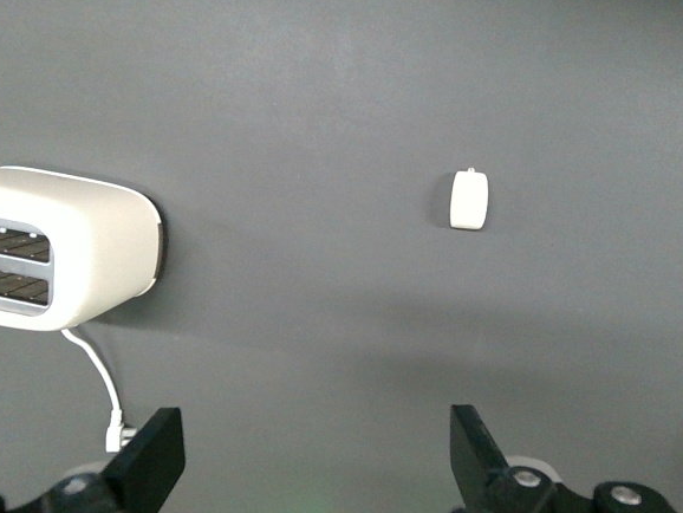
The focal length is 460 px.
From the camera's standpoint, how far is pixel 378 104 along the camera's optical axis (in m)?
0.51

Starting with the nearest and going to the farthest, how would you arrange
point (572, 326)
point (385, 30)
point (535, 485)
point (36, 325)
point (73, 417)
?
point (535, 485)
point (36, 325)
point (385, 30)
point (572, 326)
point (73, 417)

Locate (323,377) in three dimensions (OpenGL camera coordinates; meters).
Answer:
(-0.023, -0.155, -0.584)

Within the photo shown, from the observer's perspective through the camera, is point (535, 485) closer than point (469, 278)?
Yes

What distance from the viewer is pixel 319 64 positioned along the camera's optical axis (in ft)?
1.68

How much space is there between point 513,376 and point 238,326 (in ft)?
1.15

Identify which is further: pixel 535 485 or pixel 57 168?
pixel 57 168

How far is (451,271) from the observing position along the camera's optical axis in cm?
54.3

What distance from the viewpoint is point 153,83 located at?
53.0cm

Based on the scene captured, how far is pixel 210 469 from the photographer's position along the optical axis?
626 mm

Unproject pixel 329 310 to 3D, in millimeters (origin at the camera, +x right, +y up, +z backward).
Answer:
(-15, -67, -566)

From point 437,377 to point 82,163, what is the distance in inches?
20.04

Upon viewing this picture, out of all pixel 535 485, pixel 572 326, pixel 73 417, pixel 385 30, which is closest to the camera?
pixel 535 485

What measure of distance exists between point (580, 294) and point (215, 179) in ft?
1.49

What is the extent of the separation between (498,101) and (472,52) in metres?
0.06

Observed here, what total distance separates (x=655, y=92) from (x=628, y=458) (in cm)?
44.1

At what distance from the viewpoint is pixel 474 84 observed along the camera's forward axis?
0.50m

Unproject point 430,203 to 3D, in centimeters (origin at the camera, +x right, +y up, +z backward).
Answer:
(10.3, 6.1, -53.0)

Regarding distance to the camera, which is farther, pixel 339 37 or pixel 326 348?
pixel 326 348

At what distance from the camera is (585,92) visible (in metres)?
0.49

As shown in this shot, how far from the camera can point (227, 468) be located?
2.044ft

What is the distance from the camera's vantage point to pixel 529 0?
0.48m

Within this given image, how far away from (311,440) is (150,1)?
563 mm
